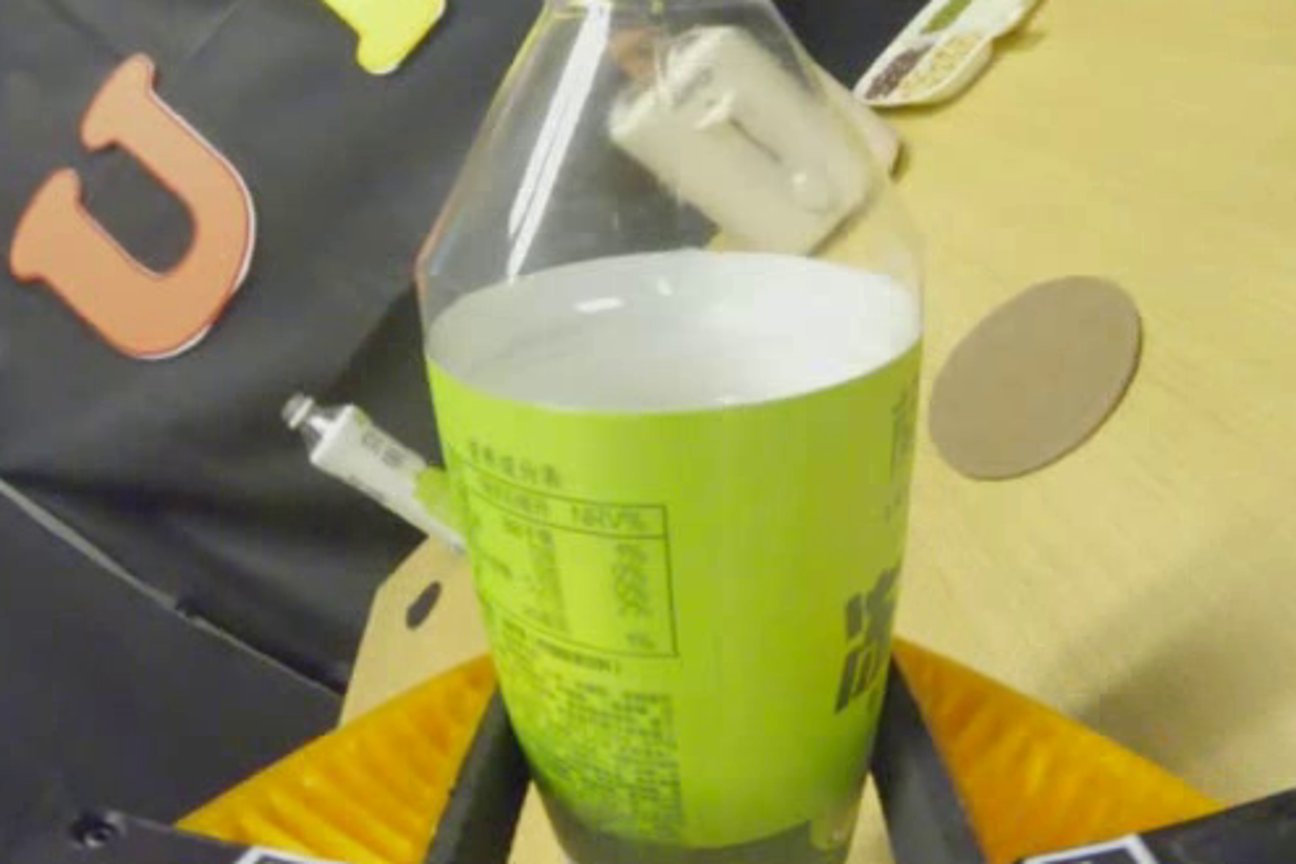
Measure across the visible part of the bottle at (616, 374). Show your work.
Real size ≈ 5.7 cm
Opposite edges: (434, 398), (920, 334)
Apparent size = √((920 - 434)² + (398 - 334)²) = 490 px
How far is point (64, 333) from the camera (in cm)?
76.4
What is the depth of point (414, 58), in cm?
75.1
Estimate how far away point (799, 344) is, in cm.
8.8
